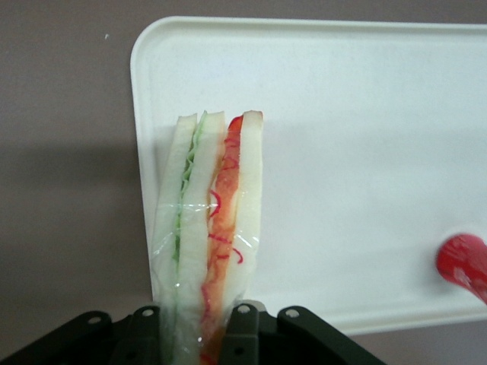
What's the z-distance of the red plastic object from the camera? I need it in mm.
267 millimetres
